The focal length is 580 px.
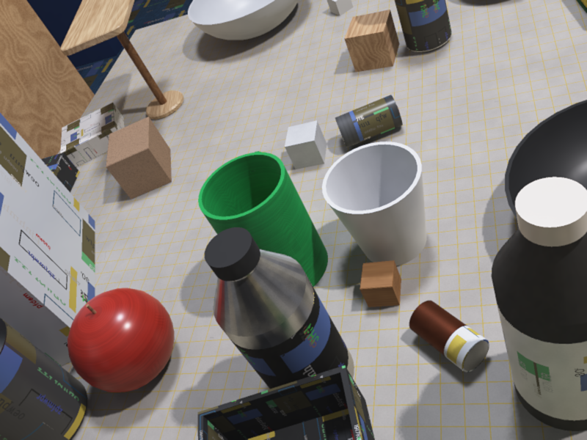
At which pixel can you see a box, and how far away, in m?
[139,158], 0.649 m

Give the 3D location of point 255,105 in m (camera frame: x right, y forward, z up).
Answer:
(-0.047, 0.727, 0.143)

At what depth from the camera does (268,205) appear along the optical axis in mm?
426

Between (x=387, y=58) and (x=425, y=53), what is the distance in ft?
0.142

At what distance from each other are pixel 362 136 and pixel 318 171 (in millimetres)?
57

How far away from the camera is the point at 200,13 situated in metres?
0.889

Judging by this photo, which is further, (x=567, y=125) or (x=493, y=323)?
(x=567, y=125)

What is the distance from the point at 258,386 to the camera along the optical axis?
17.56 inches

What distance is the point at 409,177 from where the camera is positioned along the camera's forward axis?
1.532ft

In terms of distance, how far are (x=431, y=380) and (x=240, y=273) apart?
0.162m

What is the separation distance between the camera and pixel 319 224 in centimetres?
54.3

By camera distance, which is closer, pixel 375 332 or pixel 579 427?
pixel 579 427

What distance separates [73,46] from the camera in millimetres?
647

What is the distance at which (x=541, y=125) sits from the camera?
18.31 inches

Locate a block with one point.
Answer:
(381, 284)

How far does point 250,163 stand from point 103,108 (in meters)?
0.421

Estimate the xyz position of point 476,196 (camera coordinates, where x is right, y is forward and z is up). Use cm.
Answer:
(15.6, 49.7, 2.0)

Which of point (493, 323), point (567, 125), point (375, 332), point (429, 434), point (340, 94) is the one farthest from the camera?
point (340, 94)

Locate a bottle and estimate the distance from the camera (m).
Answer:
(272, 311), 0.342 m

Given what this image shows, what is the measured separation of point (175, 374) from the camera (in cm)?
48.3
